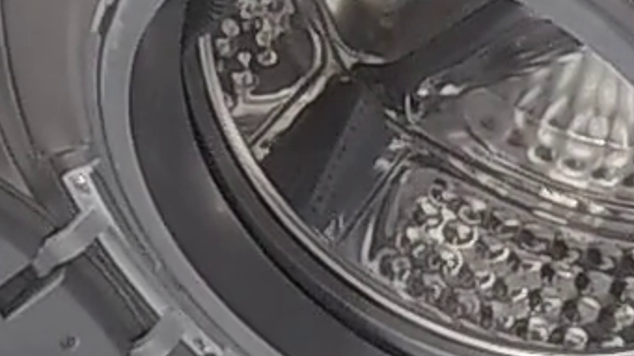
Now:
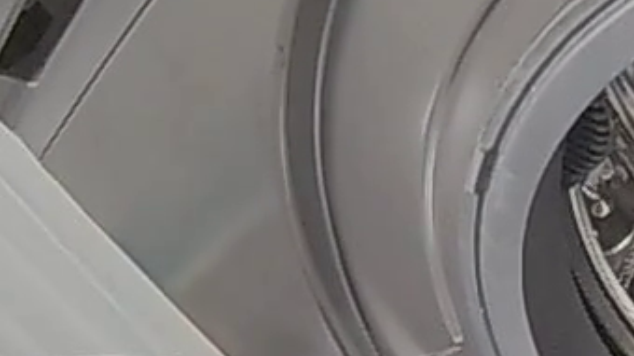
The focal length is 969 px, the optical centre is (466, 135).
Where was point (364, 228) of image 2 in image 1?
[26, 42]
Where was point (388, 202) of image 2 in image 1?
[44, 26]
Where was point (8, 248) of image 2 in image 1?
out of view
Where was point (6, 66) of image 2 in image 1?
out of view
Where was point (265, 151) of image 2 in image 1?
out of view
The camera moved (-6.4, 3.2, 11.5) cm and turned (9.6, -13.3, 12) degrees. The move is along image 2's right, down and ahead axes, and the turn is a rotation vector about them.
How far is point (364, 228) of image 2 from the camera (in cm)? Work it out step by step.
Same point in image 1: (26, 42)
Lens distortion: too large to triangulate
Depth by eye ≈ 37.0 cm
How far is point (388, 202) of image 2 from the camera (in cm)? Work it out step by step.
Same point in image 1: (44, 26)
Lens distortion: too large to triangulate
Depth by eye ≈ 35.6 cm
